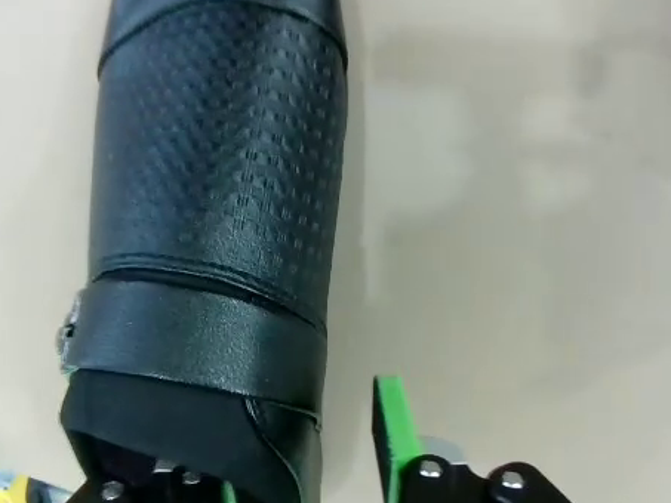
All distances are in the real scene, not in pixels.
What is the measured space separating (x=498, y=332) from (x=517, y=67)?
0.098m

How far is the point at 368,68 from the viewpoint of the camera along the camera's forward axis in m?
0.177

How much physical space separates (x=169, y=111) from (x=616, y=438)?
22.0 cm

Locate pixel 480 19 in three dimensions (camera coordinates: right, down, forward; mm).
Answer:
(50, -78, 166)

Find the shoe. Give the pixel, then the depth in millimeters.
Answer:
(218,159), 130 millimeters

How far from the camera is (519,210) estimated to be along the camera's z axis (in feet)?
0.606

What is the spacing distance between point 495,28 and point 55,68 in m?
0.168

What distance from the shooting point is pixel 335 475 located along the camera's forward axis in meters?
0.229

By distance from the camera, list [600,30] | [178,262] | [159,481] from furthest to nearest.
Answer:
[600,30], [178,262], [159,481]

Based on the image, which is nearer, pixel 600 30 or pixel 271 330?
pixel 271 330

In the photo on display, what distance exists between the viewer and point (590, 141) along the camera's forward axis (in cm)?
17.4

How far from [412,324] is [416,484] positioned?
10.8 centimetres

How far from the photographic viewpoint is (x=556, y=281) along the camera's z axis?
190mm

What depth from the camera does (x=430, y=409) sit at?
21.3cm

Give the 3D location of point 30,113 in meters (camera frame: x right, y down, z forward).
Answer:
(-0.127, -0.059, 0.195)

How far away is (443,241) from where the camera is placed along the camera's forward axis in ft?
0.628

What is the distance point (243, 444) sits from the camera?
0.366 ft

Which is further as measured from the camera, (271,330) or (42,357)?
(42,357)
